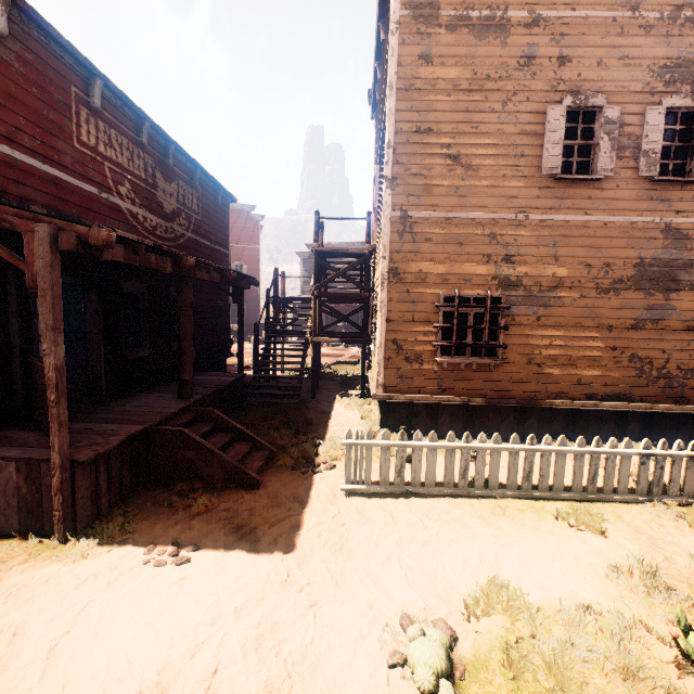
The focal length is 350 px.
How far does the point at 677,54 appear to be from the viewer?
706 centimetres

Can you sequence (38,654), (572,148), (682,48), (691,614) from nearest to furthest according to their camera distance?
(38,654) → (691,614) → (682,48) → (572,148)

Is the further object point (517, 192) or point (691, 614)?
point (517, 192)

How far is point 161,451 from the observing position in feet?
18.2

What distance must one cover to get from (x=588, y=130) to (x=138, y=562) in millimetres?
15618

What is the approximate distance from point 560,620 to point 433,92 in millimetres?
8876

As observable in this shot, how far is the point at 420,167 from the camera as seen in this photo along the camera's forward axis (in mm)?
7445

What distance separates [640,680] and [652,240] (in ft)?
26.4

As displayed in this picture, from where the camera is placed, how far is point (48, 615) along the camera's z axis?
311 cm

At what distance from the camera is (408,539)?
443 cm

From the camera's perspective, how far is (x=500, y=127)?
731 cm

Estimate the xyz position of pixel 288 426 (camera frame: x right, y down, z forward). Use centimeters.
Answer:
(-136, 187, 812)

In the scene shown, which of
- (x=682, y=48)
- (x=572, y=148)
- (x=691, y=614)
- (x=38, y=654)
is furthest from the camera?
(x=572, y=148)

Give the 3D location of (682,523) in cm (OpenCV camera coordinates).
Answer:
(470, 247, 486)

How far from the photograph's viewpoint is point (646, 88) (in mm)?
7141

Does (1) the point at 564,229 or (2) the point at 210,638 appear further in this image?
(1) the point at 564,229

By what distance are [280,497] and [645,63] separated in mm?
10955

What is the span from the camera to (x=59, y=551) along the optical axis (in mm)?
3932

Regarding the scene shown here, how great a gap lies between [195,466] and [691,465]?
25.4ft

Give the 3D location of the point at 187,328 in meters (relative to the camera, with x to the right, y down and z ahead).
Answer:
(-3.16, -0.38, 6.86)

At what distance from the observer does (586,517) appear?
15.5 ft

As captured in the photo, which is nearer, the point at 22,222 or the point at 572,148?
the point at 22,222

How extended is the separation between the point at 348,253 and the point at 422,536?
8452 mm
